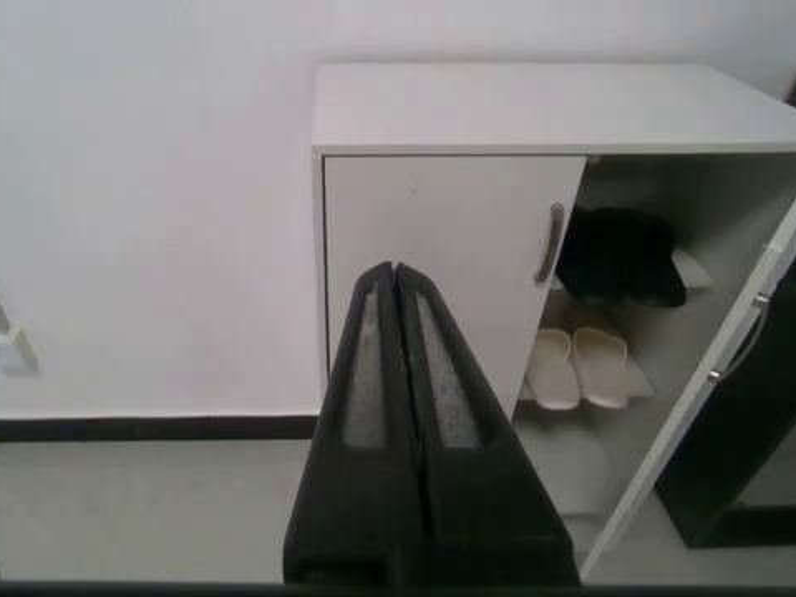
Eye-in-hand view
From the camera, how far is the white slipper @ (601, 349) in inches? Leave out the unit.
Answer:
32.8
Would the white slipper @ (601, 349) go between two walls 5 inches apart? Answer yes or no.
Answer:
Yes
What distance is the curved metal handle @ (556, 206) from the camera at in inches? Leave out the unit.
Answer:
19.9
